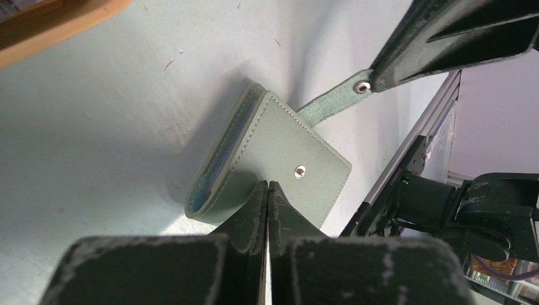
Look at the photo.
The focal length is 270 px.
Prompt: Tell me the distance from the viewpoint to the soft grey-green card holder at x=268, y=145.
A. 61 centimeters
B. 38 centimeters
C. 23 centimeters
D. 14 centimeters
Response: D

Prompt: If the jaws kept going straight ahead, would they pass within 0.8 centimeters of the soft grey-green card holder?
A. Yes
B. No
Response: B

